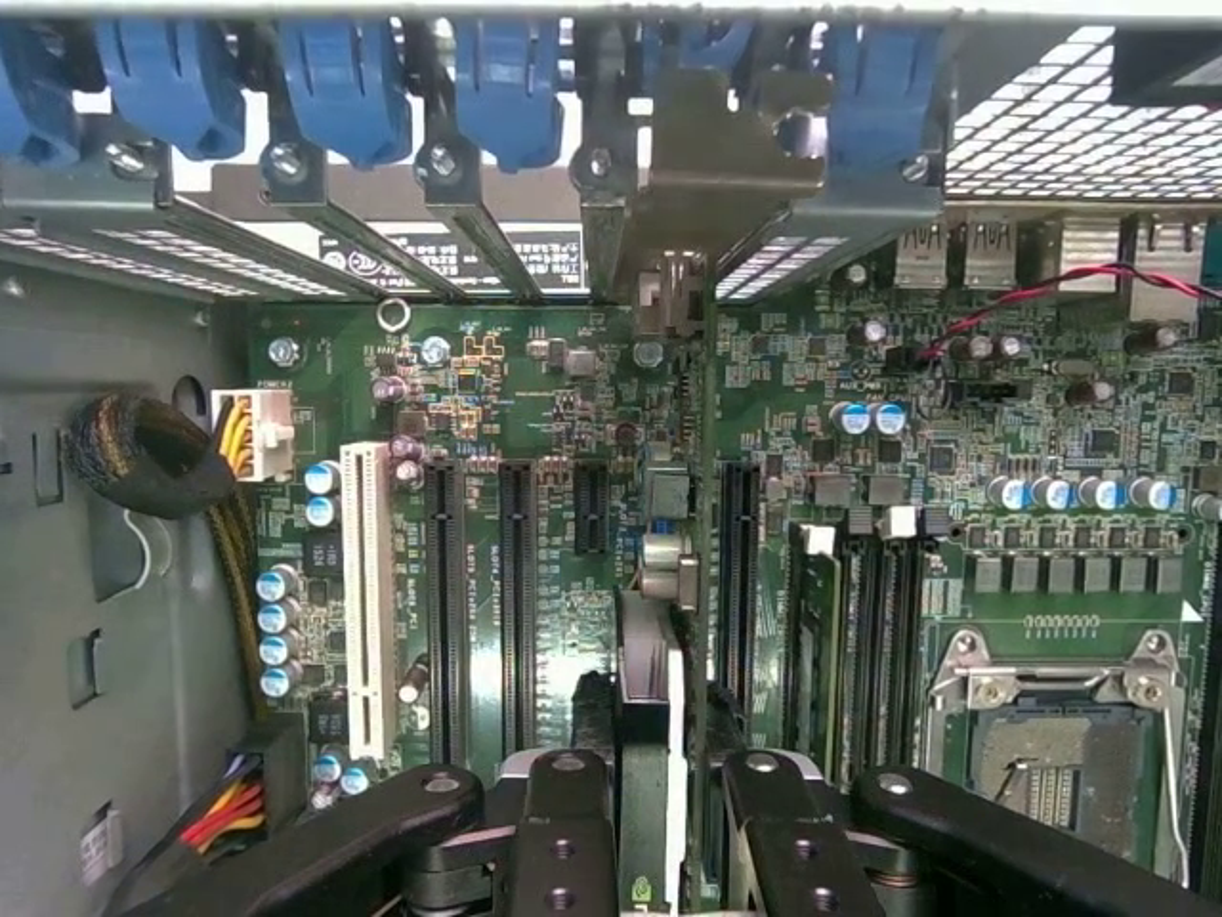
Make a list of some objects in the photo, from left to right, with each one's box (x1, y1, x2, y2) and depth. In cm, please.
- blue plastic clip: [95, 17, 246, 160], 8.3 cm
- white power connector: [210, 388, 294, 481], 18.8 cm
- green computer motherboard: [250, 287, 1222, 875], 20.7 cm
- blue silver capacitor: [256, 564, 300, 602], 20.4 cm
- blue silver capacitor: [256, 598, 300, 634], 20.4 cm
- blue silver capacitor: [260, 661, 304, 699], 20.6 cm
- blue plastic clip: [279, 19, 412, 170], 8.2 cm
- white expansion slot: [340, 443, 397, 760], 19.9 cm
- black expansion slot: [424, 460, 470, 766], 20.1 cm
- blue plastic clip: [454, 21, 563, 172], 8.5 cm
- black expansion slot: [498, 460, 538, 757], 20.3 cm
- black expansion slot: [573, 460, 609, 556], 20.3 cm
- black expansion slot: [718, 462, 760, 718], 20.5 cm
- blue plastic clip: [819, 25, 941, 174], 8.2 cm
- blue silver capacitor: [831, 401, 871, 436], 20.0 cm
- blue silver capacitor: [871, 401, 907, 436], 20.0 cm
- red and black wire: [918, 262, 1222, 361], 18.6 cm

